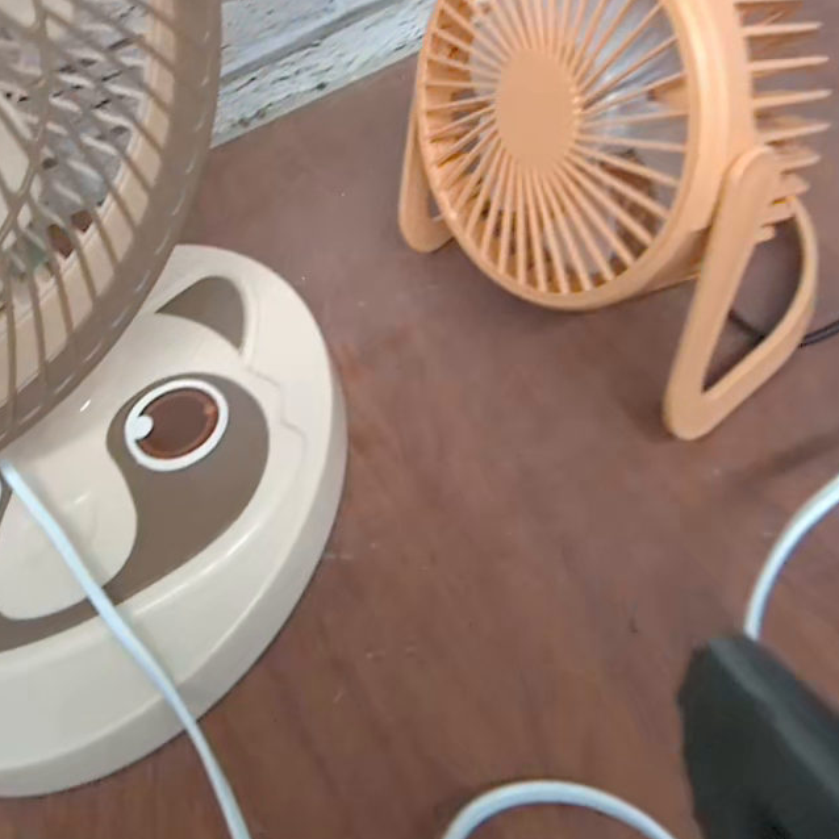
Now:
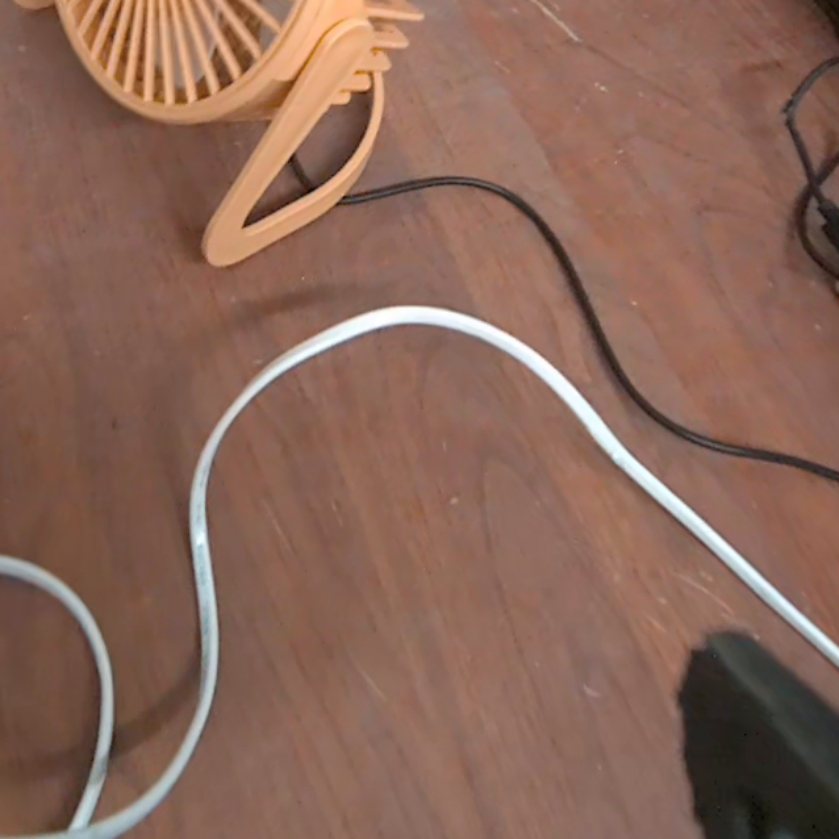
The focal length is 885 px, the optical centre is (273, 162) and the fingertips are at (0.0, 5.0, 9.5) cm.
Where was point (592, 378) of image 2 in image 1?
out of view
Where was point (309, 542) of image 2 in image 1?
out of view
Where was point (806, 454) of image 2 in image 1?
out of view
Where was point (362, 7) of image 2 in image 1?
[757, 135]
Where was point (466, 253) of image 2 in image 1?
out of view
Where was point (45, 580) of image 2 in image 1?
[612, 805]
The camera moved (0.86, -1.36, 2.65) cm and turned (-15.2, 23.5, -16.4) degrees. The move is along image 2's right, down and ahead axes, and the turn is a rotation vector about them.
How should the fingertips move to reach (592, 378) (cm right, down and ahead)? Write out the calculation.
In image 1: out of view, so can't triangulate
Depth by eye ≈ 29.5 cm
Right of the camera ≈ 10.6 cm
Down from the camera ≈ 6.7 cm
Offset = (right, down, depth) − fingertips = (10.6, 6.7, 29.5) − (0.0, 5.0, 9.5) = (10.6, 1.7, 20.0) cm
If I closed now, would that point be between the fingertips? no
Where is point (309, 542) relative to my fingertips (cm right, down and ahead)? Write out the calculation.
In image 1: out of view, so can't triangulate
Depth by eye ≈ 25.1 cm
Right of the camera ≈ 1.0 cm
Down from the camera ≈ 10.1 cm
Offset = (right, down, depth) − fingertips = (1.0, 10.1, 25.1) − (0.0, 5.0, 9.5) = (1.0, 5.1, 15.6) cm
If I closed now, would that point be between the fingertips? no
